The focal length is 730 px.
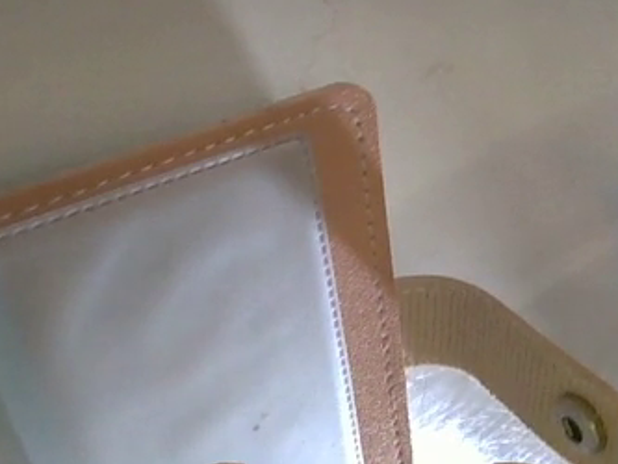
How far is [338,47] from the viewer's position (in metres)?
0.121

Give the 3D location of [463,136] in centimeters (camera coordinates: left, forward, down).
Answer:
(-3.1, 14.7, -1.9)

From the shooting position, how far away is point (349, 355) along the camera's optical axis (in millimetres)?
139

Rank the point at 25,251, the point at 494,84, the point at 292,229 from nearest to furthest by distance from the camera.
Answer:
the point at 25,251 < the point at 292,229 < the point at 494,84

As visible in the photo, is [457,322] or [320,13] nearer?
[320,13]

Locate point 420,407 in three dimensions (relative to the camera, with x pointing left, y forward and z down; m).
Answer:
(-0.026, 0.169, 0.041)

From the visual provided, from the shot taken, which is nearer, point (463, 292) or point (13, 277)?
point (13, 277)

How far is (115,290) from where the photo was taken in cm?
11.0

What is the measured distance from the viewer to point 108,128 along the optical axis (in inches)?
4.05

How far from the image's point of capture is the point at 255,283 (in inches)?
4.80

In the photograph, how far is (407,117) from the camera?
0.446ft

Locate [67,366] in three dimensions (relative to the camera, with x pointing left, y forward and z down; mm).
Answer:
(35, 110, 20)

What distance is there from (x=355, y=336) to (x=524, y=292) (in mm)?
61

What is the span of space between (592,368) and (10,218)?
0.177 meters

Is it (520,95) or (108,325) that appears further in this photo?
(520,95)

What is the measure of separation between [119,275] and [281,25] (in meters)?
0.045

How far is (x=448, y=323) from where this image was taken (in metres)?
0.143

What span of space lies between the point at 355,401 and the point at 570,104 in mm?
84

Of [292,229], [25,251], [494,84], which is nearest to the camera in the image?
[25,251]

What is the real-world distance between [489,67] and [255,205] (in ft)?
0.195

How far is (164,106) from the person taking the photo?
10.7cm

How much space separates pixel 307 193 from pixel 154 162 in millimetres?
27

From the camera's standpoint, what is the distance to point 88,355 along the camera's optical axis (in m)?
0.111
